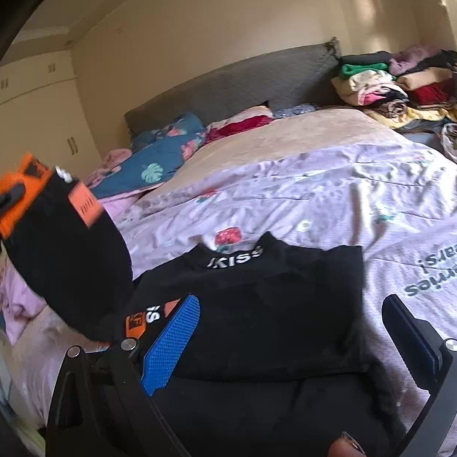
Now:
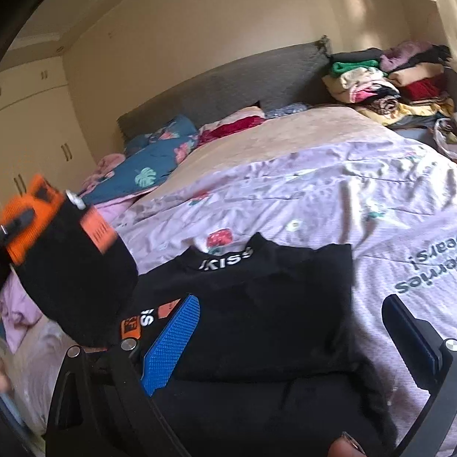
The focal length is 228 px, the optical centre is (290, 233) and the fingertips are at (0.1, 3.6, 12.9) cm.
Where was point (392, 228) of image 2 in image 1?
[401, 231]
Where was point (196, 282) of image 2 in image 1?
[204, 279]
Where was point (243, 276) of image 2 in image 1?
[253, 275]
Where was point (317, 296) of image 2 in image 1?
[328, 297]
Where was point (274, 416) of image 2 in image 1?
[284, 417]
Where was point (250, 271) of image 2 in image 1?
[260, 270]
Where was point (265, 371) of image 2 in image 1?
[274, 371]
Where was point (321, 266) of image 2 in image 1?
[332, 267]
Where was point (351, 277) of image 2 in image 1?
[362, 279]
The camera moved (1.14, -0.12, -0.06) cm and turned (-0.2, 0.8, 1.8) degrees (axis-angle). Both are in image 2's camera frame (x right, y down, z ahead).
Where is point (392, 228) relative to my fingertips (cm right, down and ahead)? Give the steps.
Same point in image 1: (401, 231)
Lens distortion: too large to triangulate
Depth by eye: about 31.8 cm
Right of the camera: about 15.3 cm
Down from the camera: about -0.8 cm
Offset = (right, down, depth) - fingertips = (15.3, -0.8, 31.8) - (0.1, 3.6, 12.9) = (15.2, -4.4, 18.9) cm
Is that point where the fingertips would close? no
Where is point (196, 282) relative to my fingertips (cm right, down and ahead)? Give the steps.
Same point in image 1: (204, 279)
Lens distortion: small
Corrected for the turn = (204, 279) rotated by (0.2, -0.8, -1.8) degrees = (202, 281)
Parallax in x = 202 - 196 = 6 px, too small to triangulate
Depth by eye: about 32.1 cm
Right of the camera: about -14.3 cm
Down from the camera: about 7.4 cm
Offset = (right, down, depth) - fingertips = (-14.3, 7.4, 32.1) - (0.1, 3.6, 12.9) = (-14.4, 3.8, 19.2) cm
Is that point where the fingertips would close? no
